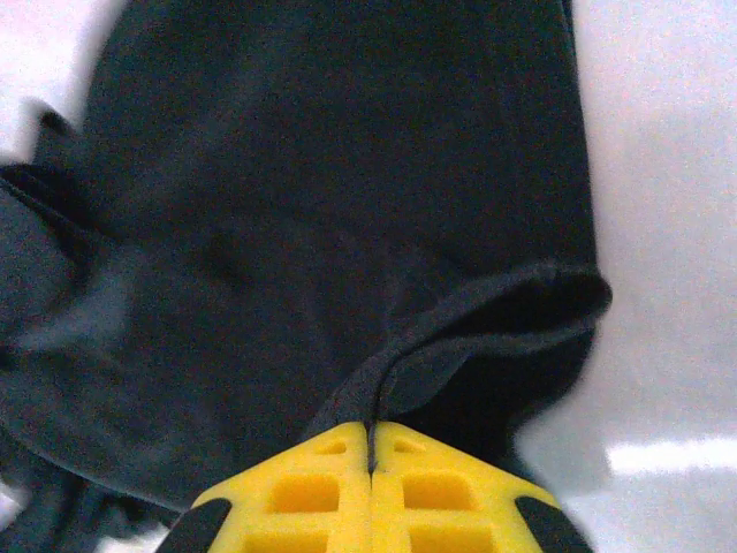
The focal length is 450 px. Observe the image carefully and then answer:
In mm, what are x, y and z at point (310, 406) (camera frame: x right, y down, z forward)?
(-24, 58, 206)

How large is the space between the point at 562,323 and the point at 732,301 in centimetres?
4.5

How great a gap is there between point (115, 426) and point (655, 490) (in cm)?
26.6

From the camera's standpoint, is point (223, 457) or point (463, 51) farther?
point (223, 457)

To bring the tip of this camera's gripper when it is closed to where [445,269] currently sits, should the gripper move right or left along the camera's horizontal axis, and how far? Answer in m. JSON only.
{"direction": "right", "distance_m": 0.029}

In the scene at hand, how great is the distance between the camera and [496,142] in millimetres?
154

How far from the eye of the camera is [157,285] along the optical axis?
0.23 meters

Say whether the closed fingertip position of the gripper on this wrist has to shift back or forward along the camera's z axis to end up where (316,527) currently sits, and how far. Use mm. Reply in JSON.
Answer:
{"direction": "back", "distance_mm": 36}

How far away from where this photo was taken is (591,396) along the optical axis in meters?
0.15

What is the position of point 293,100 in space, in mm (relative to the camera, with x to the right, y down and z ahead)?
(-29, -75, 190)

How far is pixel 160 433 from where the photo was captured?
24.7 centimetres

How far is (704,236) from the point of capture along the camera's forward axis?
0.13 meters

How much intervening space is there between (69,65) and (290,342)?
0.754ft

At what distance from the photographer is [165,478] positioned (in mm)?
247

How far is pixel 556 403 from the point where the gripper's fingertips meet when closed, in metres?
0.09

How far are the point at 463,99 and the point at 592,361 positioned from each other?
9.9 cm

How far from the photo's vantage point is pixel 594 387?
5.91 inches

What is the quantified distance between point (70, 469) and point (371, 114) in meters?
0.27

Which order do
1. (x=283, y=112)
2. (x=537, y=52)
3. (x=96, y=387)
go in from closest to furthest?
(x=537, y=52)
(x=283, y=112)
(x=96, y=387)

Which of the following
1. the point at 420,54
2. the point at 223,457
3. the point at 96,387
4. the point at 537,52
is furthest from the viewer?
the point at 96,387

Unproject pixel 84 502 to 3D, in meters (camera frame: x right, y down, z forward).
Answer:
(-0.184, 0.148, 0.296)

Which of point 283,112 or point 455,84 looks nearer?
point 455,84

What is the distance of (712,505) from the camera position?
0.14 m

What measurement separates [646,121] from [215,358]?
0.669ft

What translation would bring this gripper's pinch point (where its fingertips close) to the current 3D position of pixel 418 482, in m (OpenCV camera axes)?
(0.007, -0.004, -0.023)

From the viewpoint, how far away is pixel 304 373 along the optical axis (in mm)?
206
